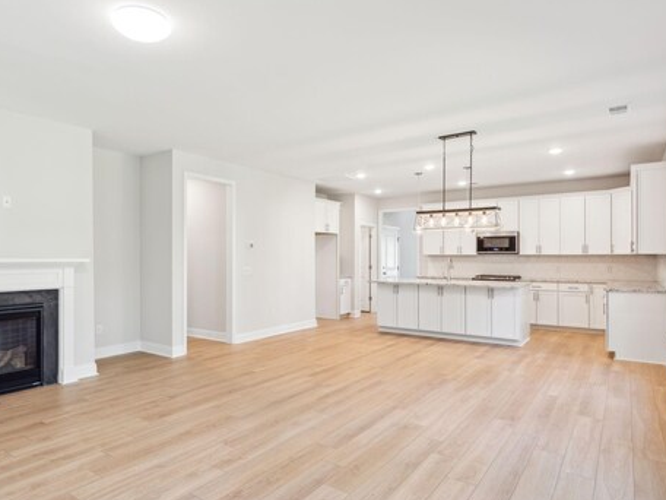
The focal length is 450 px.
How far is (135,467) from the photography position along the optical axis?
8.84 feet

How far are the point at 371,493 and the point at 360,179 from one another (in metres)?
6.38

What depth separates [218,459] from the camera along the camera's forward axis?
9.32ft

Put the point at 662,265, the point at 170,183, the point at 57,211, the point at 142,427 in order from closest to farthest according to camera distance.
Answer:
the point at 142,427, the point at 57,211, the point at 170,183, the point at 662,265

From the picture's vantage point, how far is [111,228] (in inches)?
224

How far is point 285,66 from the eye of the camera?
11.1 ft

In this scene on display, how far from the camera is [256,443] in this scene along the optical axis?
10.2 ft

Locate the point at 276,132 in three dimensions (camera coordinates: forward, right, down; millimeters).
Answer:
(5117, -662, -1346)

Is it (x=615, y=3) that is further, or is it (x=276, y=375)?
(x=276, y=375)

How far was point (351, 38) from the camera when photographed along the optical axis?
9.90 feet

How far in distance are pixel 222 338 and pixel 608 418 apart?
4.98 metres

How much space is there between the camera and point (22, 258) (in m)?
4.15

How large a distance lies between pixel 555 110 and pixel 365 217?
6.09 metres

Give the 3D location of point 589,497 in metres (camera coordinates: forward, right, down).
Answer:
(2.61, 1.40, 1.37)

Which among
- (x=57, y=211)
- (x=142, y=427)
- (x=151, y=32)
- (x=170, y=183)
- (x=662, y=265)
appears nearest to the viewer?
(x=151, y=32)

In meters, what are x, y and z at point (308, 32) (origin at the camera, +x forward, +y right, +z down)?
(2.90, -0.17, -1.39)

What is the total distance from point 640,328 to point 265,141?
17.3ft

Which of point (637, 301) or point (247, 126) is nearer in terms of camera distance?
point (247, 126)

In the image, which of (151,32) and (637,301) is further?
(637,301)

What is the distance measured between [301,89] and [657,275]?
7099 millimetres

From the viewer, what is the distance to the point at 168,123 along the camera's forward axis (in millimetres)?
4655

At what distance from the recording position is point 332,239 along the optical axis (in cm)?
976

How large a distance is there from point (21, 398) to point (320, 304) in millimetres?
6491
